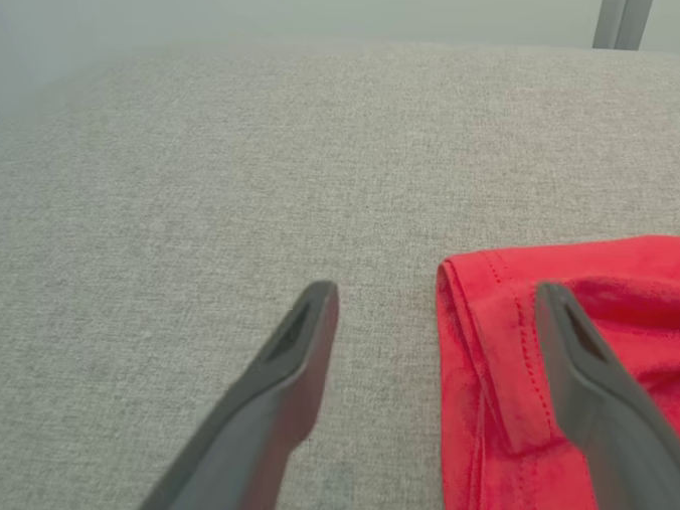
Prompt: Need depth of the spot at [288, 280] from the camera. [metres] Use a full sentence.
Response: The camera is separated from the spot at [288, 280] by 0.199 m.

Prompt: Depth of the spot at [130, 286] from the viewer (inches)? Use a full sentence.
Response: Relative to the camera, the spot at [130, 286] sits at a depth of 8.3 in.

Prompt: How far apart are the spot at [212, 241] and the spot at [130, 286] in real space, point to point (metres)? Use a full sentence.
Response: distance from the spot at [212, 241] to the spot at [130, 286] is roughly 0.036 m

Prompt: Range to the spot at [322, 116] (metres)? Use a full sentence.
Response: In camera coordinates, the spot at [322, 116] has a depth of 0.294 m.

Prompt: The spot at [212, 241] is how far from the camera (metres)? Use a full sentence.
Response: In camera coordinates, the spot at [212, 241] has a depth of 0.222 m.

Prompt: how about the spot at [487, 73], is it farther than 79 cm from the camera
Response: No

